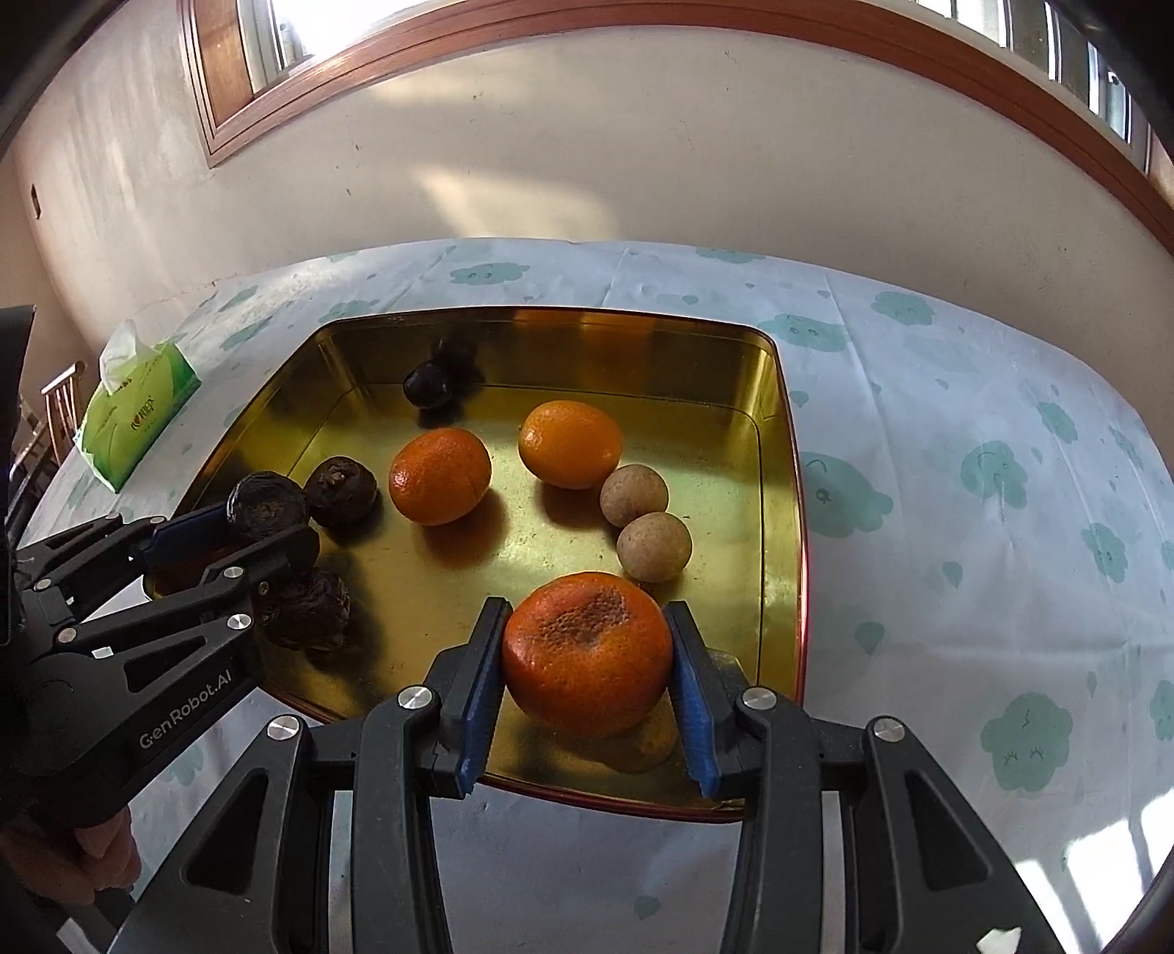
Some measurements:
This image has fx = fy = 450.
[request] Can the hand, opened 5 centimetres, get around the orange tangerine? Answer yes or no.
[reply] yes
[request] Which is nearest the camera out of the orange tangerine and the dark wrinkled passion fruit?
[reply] orange tangerine
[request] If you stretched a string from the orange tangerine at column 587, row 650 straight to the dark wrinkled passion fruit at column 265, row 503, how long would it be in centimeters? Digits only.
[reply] 14.1
